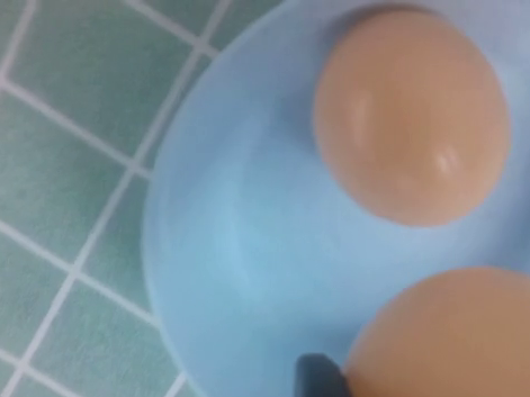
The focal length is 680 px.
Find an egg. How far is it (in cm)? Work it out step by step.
Pixel: (412, 126)
Edges: (338, 45), (487, 194)
Size in the image = sqrt((487 - 338)^2 + (194 - 45)^2) = 211 px
Real size ≈ 4.9 cm
Distance = focal length * real size / size in the image = 680 * 4.9 / 211 = 15.8 cm
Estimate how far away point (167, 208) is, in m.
0.170
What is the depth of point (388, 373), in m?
0.109
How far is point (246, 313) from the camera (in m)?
0.203
